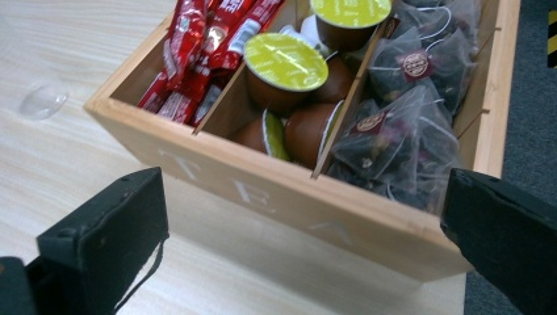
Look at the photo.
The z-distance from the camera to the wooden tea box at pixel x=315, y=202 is 5.5 inches.
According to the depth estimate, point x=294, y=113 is 7.4 inches from the camera.
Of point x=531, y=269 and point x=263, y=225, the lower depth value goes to point x=531, y=269.
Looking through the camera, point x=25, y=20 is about 14.0 inches away.
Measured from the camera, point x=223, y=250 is 7.9 inches away.
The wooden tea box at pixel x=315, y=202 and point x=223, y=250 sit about 3.6 inches from each other.
